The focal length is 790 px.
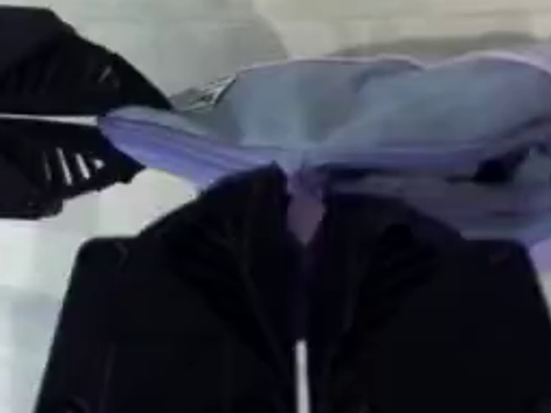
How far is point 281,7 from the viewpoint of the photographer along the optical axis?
42.3cm

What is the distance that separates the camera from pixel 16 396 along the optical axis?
23.41 inches

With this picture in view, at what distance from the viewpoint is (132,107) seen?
32.3 cm

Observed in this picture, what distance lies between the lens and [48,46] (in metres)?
0.325

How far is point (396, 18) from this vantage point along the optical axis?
0.391 m

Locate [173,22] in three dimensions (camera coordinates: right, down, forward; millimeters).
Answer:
(-60, -109, 462)

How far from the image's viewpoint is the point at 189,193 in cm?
47.2

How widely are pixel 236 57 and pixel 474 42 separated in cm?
13.8

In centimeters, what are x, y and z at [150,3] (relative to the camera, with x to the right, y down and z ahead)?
(-7.5, -12.2, 46.8)

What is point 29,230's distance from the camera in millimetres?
556

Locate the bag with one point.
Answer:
(351,124)

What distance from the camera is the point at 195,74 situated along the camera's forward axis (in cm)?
46.2

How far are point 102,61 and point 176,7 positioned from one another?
14.3 centimetres
